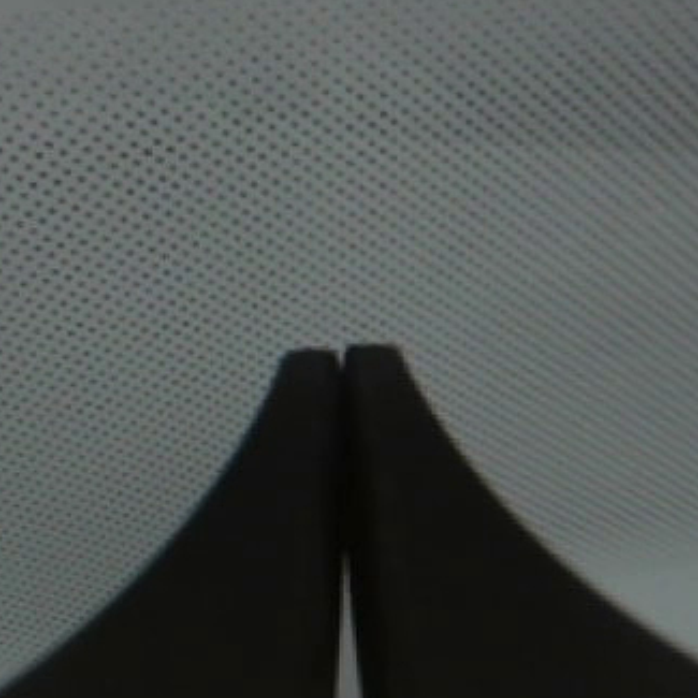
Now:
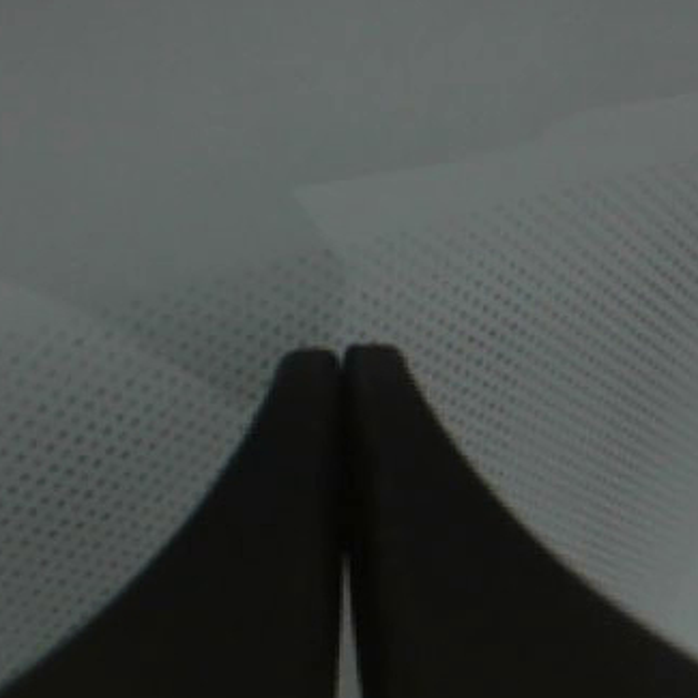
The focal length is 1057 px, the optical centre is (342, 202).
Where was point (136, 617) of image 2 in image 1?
on the gripper
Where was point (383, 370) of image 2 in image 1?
on the gripper
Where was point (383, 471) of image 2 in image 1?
on the gripper
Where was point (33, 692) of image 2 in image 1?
on the gripper
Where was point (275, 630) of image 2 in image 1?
on the gripper
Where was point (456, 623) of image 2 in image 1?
on the gripper
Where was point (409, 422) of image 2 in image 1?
on the gripper
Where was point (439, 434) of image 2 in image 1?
on the gripper
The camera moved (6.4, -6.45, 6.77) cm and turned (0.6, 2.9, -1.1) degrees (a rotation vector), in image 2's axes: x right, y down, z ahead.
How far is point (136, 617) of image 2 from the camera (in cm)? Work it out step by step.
Match in image 1: it moves with the camera, so can't triangulate
Estimated depth ≈ 7.0 cm
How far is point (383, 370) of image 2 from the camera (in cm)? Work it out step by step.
Match in image 1: it moves with the camera, so can't triangulate
Estimated depth ≈ 11.1 cm
